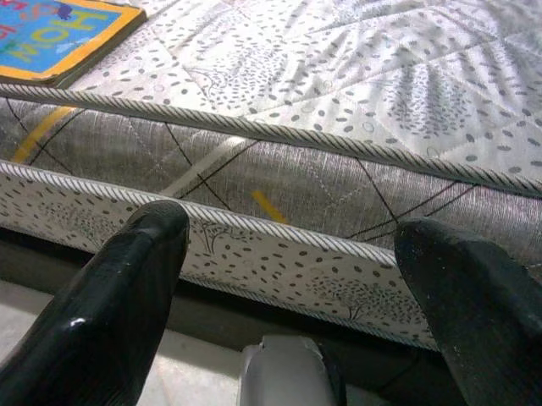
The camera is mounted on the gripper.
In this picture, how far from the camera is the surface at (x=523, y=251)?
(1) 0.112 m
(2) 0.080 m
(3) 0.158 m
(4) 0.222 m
4

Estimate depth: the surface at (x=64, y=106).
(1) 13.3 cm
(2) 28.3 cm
2

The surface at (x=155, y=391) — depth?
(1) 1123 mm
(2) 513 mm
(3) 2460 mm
2

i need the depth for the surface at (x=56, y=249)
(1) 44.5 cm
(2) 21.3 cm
1

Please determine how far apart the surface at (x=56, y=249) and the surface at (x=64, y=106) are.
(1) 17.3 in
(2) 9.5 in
2

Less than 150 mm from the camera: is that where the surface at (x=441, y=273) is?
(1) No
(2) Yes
2

